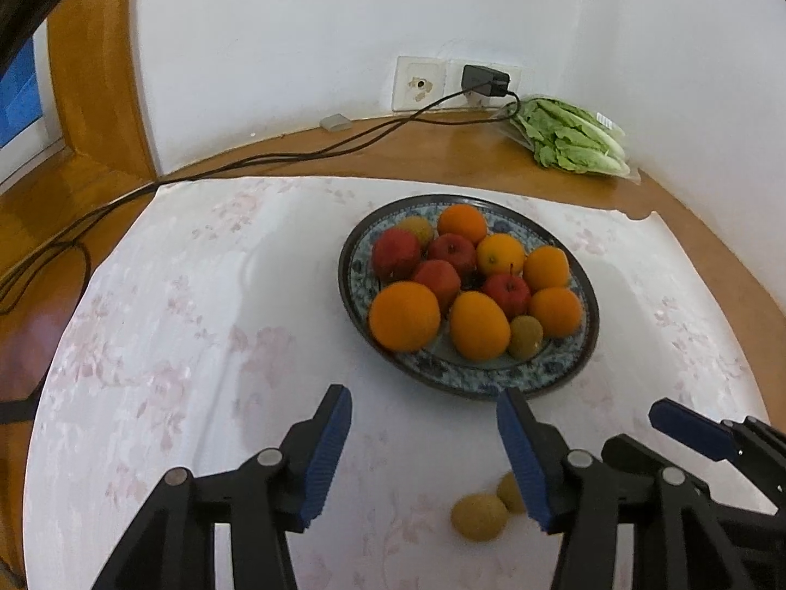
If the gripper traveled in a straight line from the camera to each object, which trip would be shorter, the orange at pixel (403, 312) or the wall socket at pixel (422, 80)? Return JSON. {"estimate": "the orange"}
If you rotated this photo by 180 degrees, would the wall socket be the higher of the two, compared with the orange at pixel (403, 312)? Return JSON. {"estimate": "no"}
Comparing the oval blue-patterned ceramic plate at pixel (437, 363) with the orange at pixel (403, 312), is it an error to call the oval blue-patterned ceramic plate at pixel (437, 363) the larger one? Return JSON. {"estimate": "no"}
